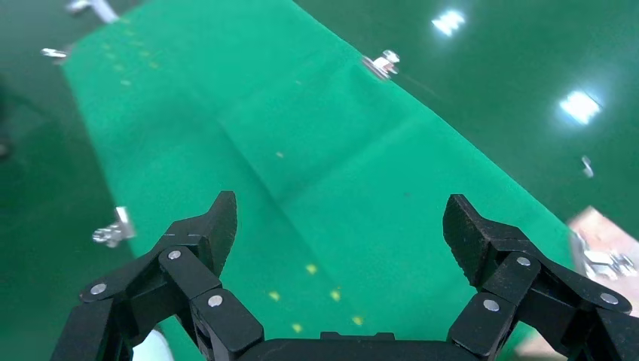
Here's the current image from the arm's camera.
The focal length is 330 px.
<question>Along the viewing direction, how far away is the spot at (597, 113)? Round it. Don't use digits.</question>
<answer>fifty-five centimetres</answer>
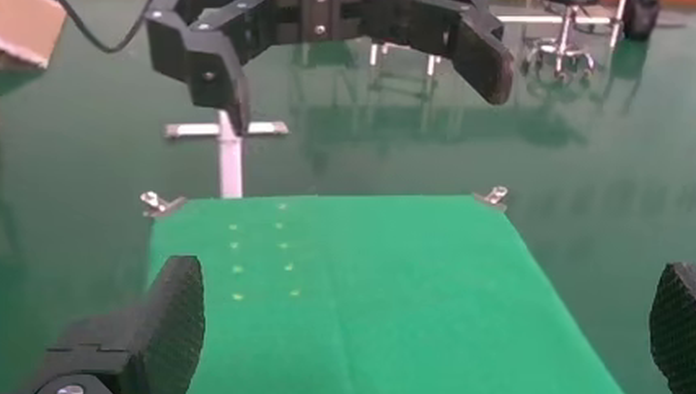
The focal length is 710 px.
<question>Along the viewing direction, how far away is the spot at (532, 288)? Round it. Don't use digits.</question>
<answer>one hundred six centimetres</answer>
